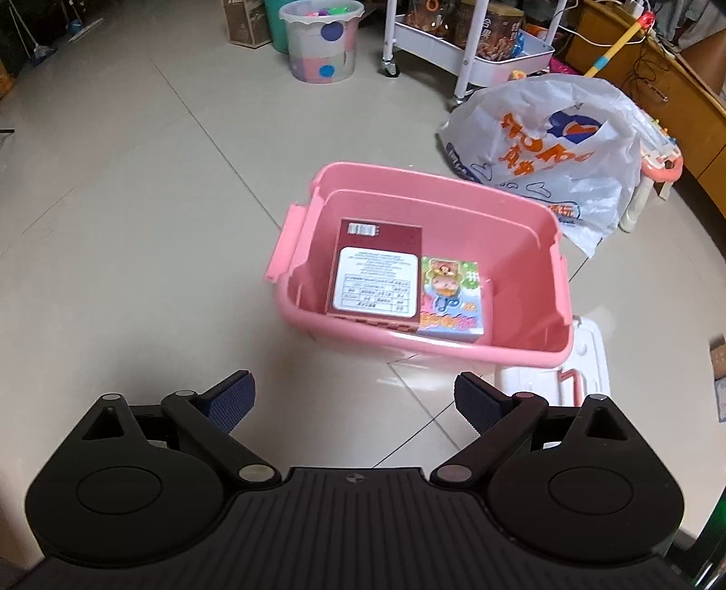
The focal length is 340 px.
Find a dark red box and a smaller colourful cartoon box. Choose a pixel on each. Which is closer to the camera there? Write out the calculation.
Dark red box: at (376, 267), depth ≈ 31.7 cm
Smaller colourful cartoon box: at (449, 294), depth ≈ 37.5 cm
Comparison: 31.7 < 37.5
Closer to the camera: dark red box
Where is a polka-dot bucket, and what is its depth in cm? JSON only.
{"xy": [322, 46], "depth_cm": 57.1}
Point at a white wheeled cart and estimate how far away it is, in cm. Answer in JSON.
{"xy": [462, 46], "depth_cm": 51.0}
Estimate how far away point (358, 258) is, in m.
0.321
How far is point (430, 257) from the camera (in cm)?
39.3
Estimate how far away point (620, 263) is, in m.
0.504
